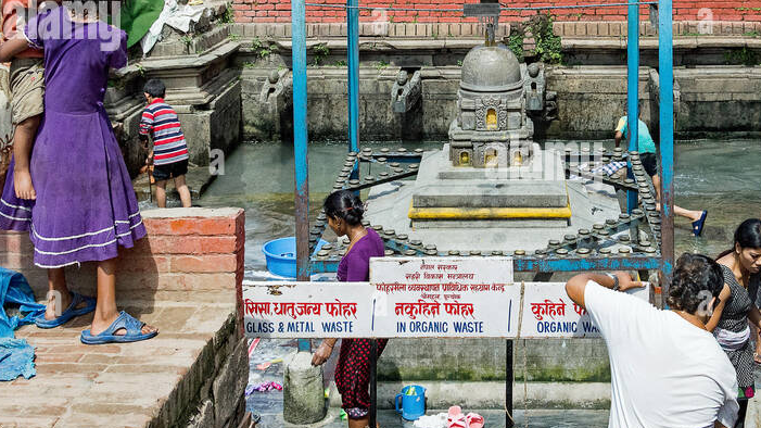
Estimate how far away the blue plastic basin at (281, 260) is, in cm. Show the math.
Edge pixels: (286, 237), (286, 277)
True size ≈ 31.5 cm
Size in pixels = 277 − 237 = 40 px
Focal length ≈ 1430 px
Depth = focal length × true size / size in pixels = 1430 × 31.5 / 40 = 1126.1 cm
